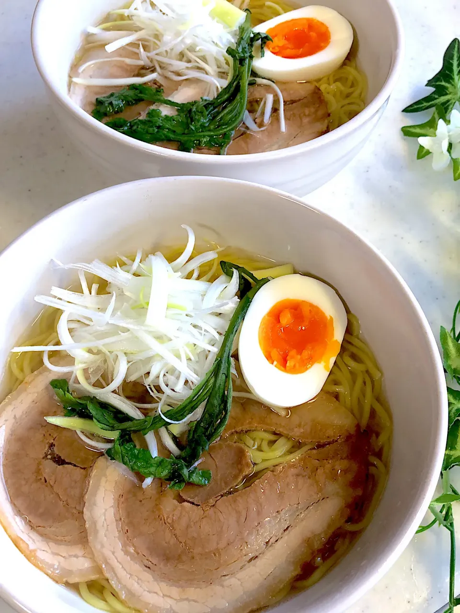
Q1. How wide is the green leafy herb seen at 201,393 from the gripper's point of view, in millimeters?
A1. 62 mm

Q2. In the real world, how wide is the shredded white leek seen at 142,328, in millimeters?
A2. 81 mm

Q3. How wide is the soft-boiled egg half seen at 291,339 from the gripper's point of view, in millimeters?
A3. 40 mm

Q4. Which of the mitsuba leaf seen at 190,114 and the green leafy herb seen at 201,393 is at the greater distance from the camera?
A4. the mitsuba leaf

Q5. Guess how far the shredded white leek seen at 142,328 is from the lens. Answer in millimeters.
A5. 319 mm

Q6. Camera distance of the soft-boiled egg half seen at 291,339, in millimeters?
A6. 334 mm

